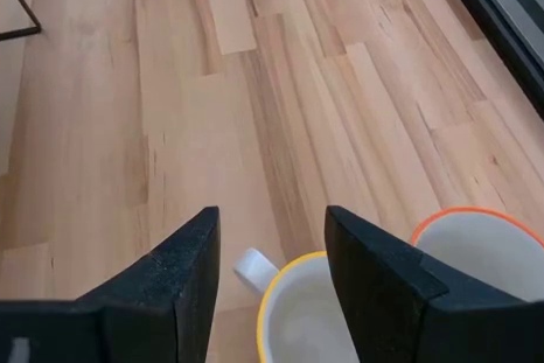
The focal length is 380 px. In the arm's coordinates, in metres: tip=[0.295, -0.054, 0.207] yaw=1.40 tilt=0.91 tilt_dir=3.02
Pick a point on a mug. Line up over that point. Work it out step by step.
Mug: at (473, 238)
Spot straight below the gripper: (274, 298)
Offset right in the picture ≈ 0.125 m
Offset up in the picture ≈ 0.037 m
Picture right, in the arm's axes = (cos(yaw), sin(yaw)) = (cos(1.40), sin(1.40)) = (0.170, 0.985)
Picture up, in the arm's axes = (-sin(yaw), cos(yaw)) = (-0.985, 0.170)
Move = offset right × picture right + offset up × picture up = 0.125 × (0.170, 0.985) + 0.037 × (-0.985, 0.170) = (-0.015, 0.129) m
Goal = tip + move = (0.295, -0.054) + (-0.015, 0.129) = (0.280, 0.075) m
Length of the move = √((-0.015)² + 0.129²) = 0.130 m
Already lined up (within 0.02 m)? 0.130 ≥ 0.02, so no
